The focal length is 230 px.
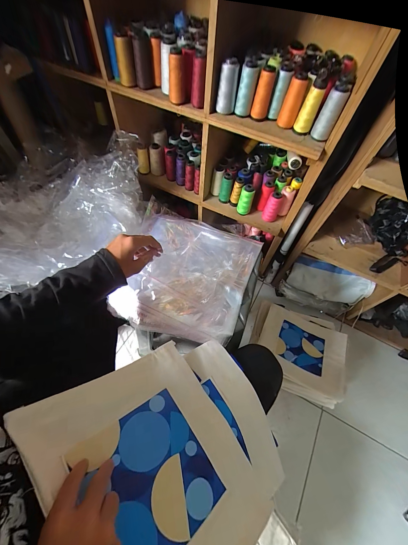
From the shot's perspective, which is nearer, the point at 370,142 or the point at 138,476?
the point at 138,476

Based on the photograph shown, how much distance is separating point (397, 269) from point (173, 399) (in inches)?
33.68

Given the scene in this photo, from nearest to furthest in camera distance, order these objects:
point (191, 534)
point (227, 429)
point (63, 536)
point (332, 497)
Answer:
point (63, 536) < point (191, 534) < point (227, 429) < point (332, 497)

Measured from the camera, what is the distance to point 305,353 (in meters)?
0.769

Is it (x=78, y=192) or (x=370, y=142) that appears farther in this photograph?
(x=78, y=192)

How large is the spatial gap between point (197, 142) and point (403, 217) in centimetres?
79.4

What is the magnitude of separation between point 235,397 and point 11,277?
0.644m

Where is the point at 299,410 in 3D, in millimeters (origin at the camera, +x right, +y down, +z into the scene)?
(371, 537, 885)

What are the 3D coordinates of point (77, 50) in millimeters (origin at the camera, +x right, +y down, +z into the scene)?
(-433, -758, 779)

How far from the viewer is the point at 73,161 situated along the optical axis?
880 mm

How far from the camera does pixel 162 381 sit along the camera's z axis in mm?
375

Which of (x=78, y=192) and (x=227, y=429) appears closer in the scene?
(x=227, y=429)

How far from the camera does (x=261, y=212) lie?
0.858 metres

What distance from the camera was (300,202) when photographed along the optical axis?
0.736 m

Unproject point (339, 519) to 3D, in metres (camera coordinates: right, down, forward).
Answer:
(0.418, 0.763, 0.705)

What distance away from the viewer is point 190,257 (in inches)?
26.17

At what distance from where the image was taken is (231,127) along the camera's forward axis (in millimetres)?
634

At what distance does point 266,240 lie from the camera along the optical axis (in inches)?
44.46

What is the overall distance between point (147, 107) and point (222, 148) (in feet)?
0.941

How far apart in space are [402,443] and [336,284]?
618 millimetres

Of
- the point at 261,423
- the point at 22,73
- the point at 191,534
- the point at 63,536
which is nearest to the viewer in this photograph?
the point at 63,536

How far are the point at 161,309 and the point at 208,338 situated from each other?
11.9 cm

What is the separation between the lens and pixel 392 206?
81.5 centimetres
